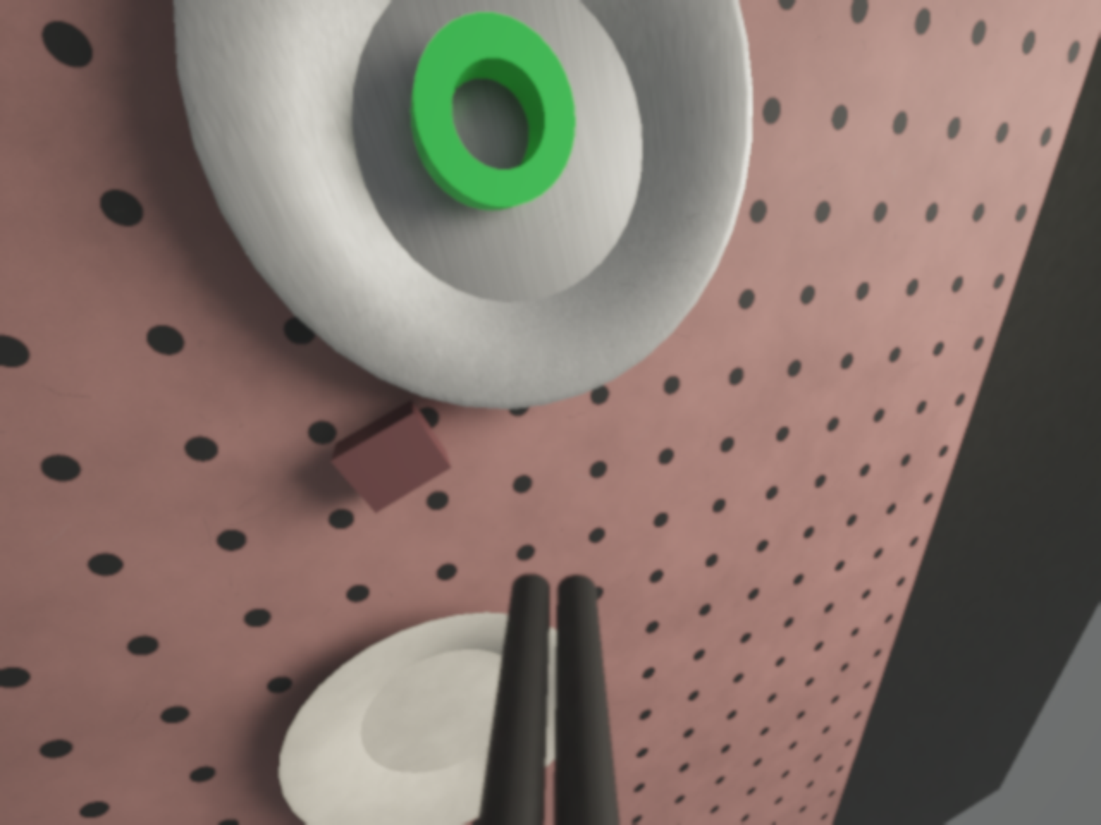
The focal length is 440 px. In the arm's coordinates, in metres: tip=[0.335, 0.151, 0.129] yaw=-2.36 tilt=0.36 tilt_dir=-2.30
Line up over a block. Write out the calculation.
Block: pixel (391, 456)
Going straight down, the gripper lands at: (457, 403)
Error right in the picture: about -0.030 m
Error up in the picture: about -0.013 m
Picture right, in the arm's axes = (cos(yaw), sin(yaw)) = (cos(-2.36), sin(-2.36)) = (-0.710, -0.704)
Picture up, in the arm's axes = (-sin(yaw), cos(yaw)) = (0.704, -0.710)
Move = error right * picture right + error up * picture up = -0.030 * (-0.710, -0.704) + (-0.013) * (0.704, -0.710) = (0.012, 0.030) m
Target = tip + move = (0.335, 0.151) + (0.012, 0.030) = (0.347, 0.181) m
Length of the move = sqrt(0.012^2 + 0.030^2) = 0.032 m
Lined up before moving (within 0.02 m)? 0.032 >= 0.02, so no
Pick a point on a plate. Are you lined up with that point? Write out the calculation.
Plate: pixel (436, 258)
Going straight down, the gripper lands at: (457, 403)
Error right in the picture: about -0.004 m
Error up in the picture: about 0.062 m
Picture right, in the arm's axes = (cos(yaw), sin(yaw)) = (cos(-2.36), sin(-2.36)) = (-0.710, -0.704)
Picture up, in the arm's axes = (-sin(yaw), cos(yaw)) = (0.704, -0.710)
Move = error right * picture right + error up * picture up = -0.004 * (-0.710, -0.704) + 0.062 * (0.704, -0.710) = (0.046, -0.041) m
Target = tip + move = (0.335, 0.151) + (0.046, -0.041) = (0.381, 0.110) m
Length of the move = sqrt(0.046^2 + (-0.041)^2) = 0.062 m
Lined up (within 0.02 m)? 0.062 >= 0.02, so no
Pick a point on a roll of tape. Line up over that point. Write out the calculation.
Roll of tape: pixel (520, 73)
Going straight down, the gripper lands at: (457, 403)
Error right in the picture: about 0.026 m
Error up in the picture: about 0.121 m
Picture right, in the arm's axes = (cos(yaw), sin(yaw)) = (cos(-2.36), sin(-2.36)) = (-0.710, -0.704)
Picture up, in the arm's axes = (-sin(yaw), cos(yaw)) = (0.704, -0.710)
Move = error right * picture right + error up * picture up = 0.026 * (-0.710, -0.704) + 0.121 * (0.704, -0.710) = (0.067, -0.104) m
Target = tip + move = (0.335, 0.151) + (0.067, -0.104) = (0.402, 0.047) m
Length of the move = sqrt(0.067^2 + (-0.104)^2) = 0.124 m
Lined up before moving (within 0.02 m)? 0.124 >= 0.02, so no
